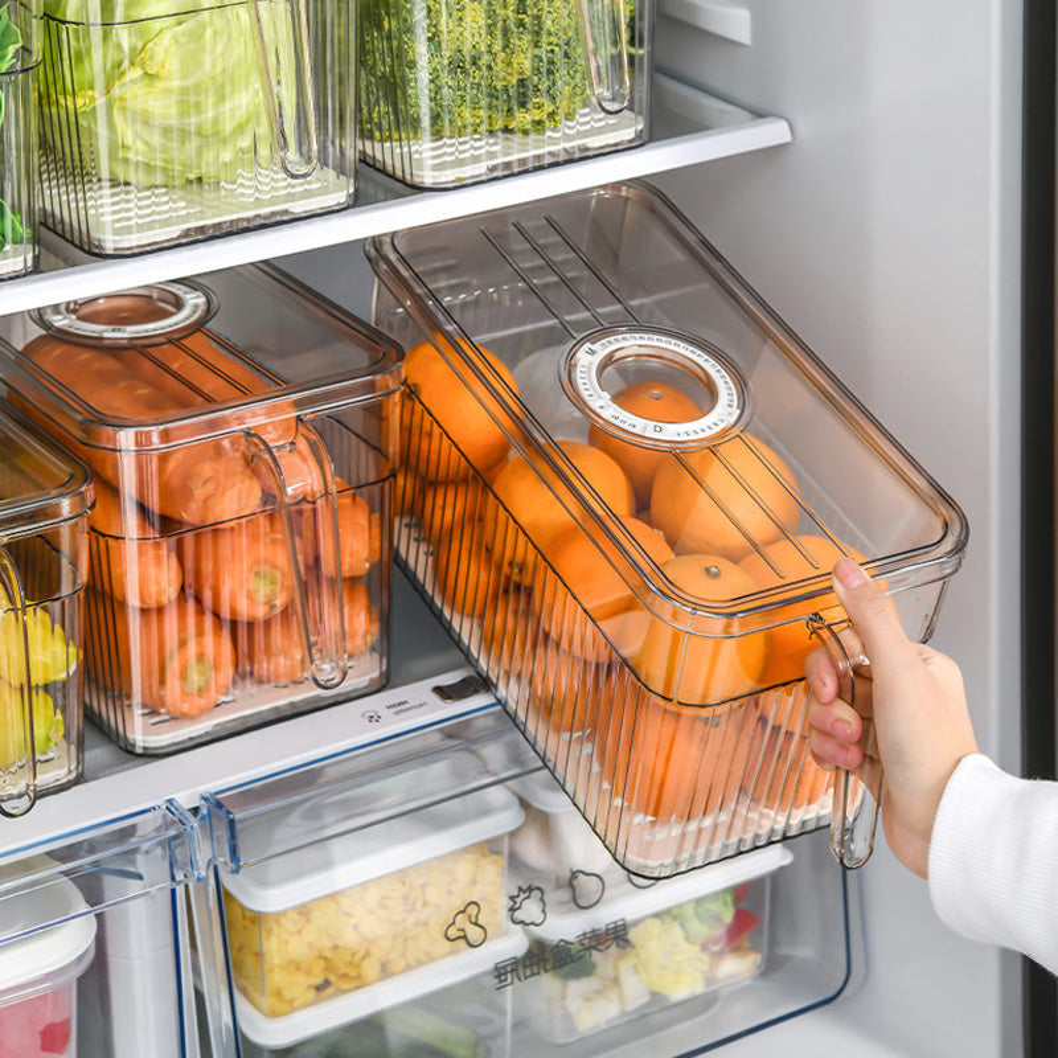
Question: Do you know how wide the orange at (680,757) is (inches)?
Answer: 2.6 in

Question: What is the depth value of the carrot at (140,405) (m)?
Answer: 1.018 m

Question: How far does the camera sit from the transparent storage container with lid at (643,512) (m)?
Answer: 1.037 m

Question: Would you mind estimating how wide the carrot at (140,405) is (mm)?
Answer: 43 mm

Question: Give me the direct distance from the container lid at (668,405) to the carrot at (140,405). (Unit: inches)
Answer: 9.1 in

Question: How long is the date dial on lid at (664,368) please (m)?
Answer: 0.084 m

